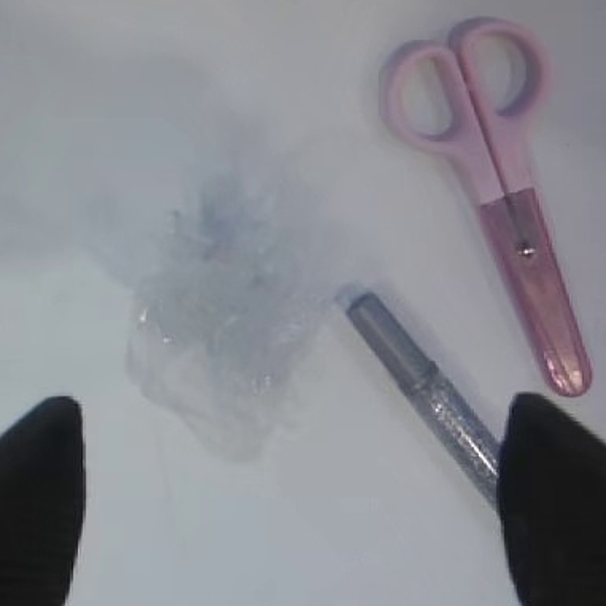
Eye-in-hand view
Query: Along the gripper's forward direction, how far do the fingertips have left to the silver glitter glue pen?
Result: 11.2 cm.
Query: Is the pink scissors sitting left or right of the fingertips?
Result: For the pink scissors, it's right.
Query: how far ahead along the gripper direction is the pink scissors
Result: Still 14.4 cm.
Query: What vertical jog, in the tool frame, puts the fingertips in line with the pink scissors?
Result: 1.3 cm up.
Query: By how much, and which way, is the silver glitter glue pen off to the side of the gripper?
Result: It's 4.6 cm to the right.
